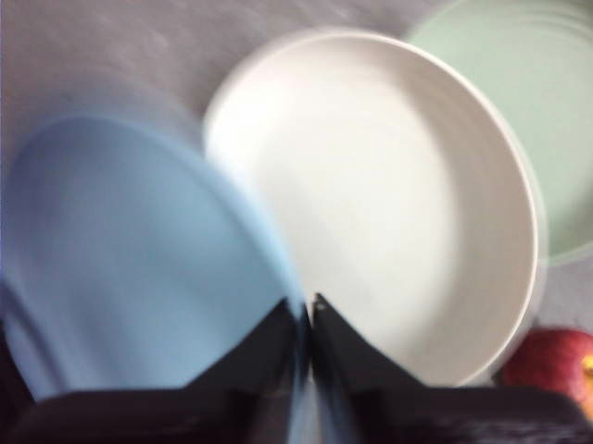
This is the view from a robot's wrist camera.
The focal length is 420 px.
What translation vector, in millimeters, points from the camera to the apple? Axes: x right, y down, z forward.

(174, 97, 296)

